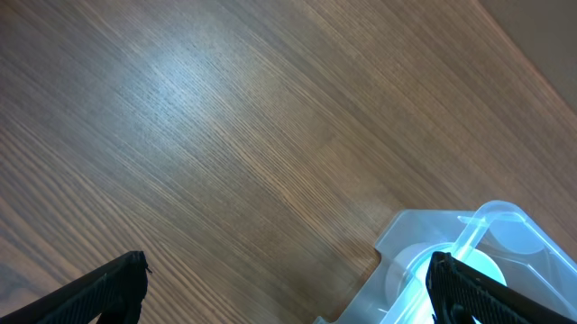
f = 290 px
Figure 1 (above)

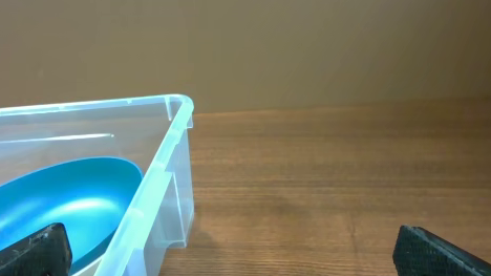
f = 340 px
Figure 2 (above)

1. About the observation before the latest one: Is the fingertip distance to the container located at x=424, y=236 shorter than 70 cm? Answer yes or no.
Yes.
